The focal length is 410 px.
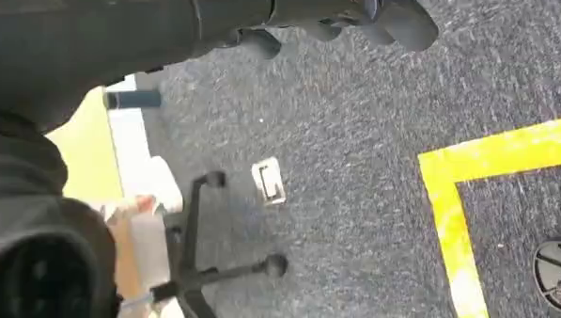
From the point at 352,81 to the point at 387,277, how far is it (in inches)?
14.03

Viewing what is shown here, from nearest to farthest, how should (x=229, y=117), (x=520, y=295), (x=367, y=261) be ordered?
1. (x=520, y=295)
2. (x=367, y=261)
3. (x=229, y=117)

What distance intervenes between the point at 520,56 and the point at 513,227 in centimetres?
22.9

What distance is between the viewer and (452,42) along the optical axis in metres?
0.578

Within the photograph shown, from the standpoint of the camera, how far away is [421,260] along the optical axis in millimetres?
651

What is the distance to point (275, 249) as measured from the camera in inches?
38.06

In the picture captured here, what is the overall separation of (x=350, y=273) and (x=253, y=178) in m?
0.356

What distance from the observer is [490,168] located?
0.543 metres

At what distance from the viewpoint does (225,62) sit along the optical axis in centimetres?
107.9

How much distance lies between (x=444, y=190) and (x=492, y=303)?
17.4cm

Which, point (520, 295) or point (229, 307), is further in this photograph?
point (229, 307)

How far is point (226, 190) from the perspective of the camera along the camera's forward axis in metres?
1.115

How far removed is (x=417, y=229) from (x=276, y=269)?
0.407 m

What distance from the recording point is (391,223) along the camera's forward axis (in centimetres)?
69.2

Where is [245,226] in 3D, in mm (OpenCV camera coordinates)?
(-85, 171, 1059)

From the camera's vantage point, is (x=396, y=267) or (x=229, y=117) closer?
(x=396, y=267)

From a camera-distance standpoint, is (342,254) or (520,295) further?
(342,254)

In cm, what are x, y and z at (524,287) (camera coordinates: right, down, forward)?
(32.9, 17.4, 51.7)

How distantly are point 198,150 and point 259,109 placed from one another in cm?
32.6

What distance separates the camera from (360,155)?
2.393 ft

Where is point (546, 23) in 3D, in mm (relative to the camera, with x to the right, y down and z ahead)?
(338, -172, 481)

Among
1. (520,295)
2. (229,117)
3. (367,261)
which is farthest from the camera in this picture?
(229,117)

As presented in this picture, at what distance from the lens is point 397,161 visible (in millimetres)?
669
